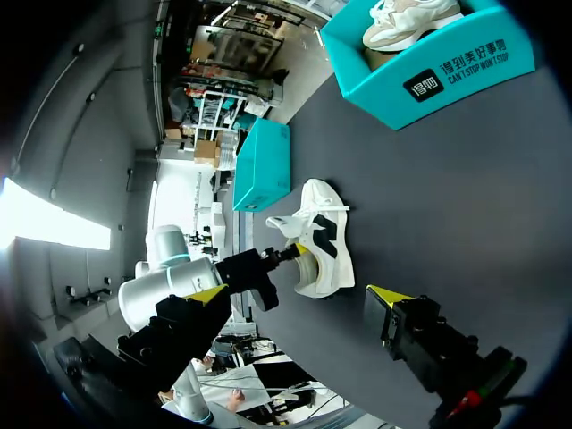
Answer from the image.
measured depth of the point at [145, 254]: 11.4 feet.
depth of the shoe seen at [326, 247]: 1.3 feet.
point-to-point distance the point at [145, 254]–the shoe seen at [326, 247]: 16.4 feet.
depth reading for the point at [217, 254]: 13.8 feet.
